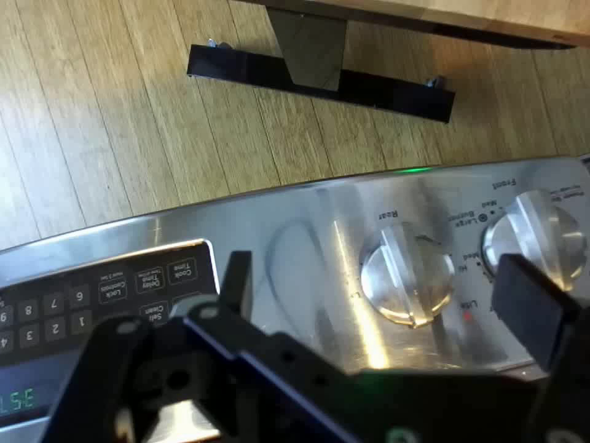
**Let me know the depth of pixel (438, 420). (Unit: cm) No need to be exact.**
8 cm.

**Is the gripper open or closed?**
It is open.

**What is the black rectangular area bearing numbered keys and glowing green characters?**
A keypad with a digital display

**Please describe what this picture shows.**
The picture shows a black gripper in front of a stainless steel appliance control panel with knobs and a keypad, with a wood-plank surface behind it.

